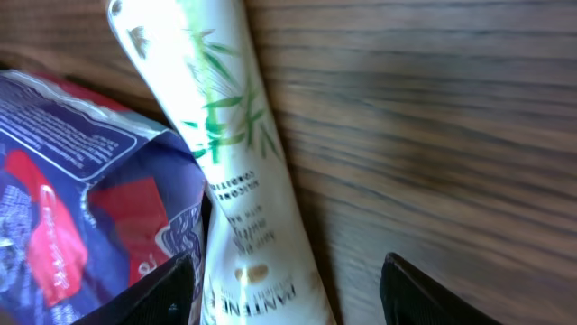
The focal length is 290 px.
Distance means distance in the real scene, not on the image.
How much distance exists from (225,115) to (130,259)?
0.059m

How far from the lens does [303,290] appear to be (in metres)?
0.117

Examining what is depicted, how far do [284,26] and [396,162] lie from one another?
0.074m

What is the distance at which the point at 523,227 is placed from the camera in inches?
4.34

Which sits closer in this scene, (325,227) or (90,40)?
(325,227)

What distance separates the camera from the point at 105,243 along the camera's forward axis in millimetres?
89

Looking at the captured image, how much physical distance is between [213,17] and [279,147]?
2.16 inches

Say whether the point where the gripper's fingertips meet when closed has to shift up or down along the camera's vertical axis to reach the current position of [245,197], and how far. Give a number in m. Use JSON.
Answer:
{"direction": "up", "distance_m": 0.023}

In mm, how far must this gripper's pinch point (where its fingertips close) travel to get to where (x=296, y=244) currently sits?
22

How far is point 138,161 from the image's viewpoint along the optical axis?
0.310 ft

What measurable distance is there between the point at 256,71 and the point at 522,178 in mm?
107

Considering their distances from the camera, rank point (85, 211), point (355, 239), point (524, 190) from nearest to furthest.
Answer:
1. point (85, 211)
2. point (524, 190)
3. point (355, 239)

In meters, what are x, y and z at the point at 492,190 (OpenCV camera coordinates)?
(0.079, 0.011, 0.111)

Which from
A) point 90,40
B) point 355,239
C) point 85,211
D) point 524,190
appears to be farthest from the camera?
point 90,40

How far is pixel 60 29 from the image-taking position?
0.541ft

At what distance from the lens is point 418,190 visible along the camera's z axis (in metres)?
0.120

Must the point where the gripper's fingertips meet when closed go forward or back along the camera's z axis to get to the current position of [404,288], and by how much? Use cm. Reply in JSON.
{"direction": "back", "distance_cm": 1.9}

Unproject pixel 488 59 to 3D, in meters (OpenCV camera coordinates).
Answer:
(0.072, -0.036, 0.103)

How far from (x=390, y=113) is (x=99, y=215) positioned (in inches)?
4.25

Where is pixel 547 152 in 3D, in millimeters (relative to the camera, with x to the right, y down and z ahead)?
(93, -3, 103)

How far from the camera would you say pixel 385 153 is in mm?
121

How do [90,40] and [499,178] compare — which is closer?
[499,178]

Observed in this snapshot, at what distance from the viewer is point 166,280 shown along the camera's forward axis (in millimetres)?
75

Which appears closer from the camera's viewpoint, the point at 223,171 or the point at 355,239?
the point at 223,171

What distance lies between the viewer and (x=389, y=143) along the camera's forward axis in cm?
12.0

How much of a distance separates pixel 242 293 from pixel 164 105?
0.239 feet

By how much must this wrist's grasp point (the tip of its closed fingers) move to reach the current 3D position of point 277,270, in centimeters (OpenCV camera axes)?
(-0.3, 0.5, 1.3)
